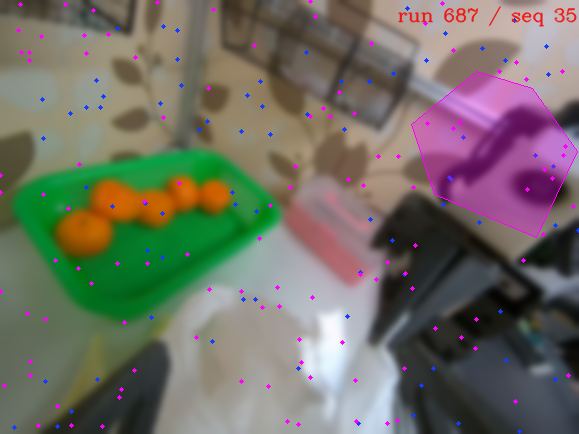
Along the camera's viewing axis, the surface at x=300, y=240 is 63.9 centimeters out.
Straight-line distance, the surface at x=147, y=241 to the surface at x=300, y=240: 34.9 centimeters.
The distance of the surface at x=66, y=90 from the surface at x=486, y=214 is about 60.0 centimeters.
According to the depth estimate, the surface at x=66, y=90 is 40.7 centimeters from the camera.
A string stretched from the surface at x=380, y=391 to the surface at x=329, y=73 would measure 51.2 centimeters.
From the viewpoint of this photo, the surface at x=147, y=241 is 46.0 centimeters away.
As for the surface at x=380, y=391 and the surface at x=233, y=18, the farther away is the surface at x=233, y=18.
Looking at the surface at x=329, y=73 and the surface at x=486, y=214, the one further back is the surface at x=329, y=73.
